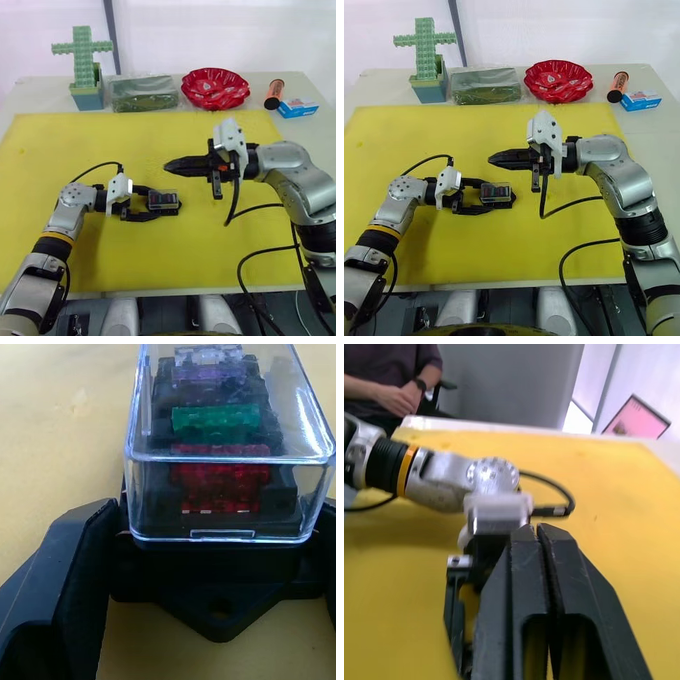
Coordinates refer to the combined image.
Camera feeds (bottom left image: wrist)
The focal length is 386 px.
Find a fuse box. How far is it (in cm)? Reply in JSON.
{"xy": [217, 528], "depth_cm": 7.9}
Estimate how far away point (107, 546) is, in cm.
8.6
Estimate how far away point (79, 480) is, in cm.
12.8
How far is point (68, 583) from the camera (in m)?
0.06
